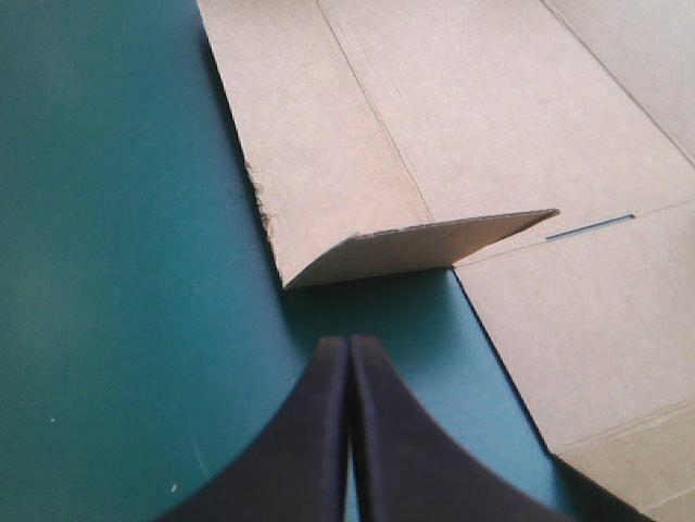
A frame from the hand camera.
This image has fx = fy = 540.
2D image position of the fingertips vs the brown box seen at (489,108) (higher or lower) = Lower
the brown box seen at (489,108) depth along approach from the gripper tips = 24.9 centimetres
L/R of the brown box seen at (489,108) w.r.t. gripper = Right
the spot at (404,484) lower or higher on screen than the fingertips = Lower
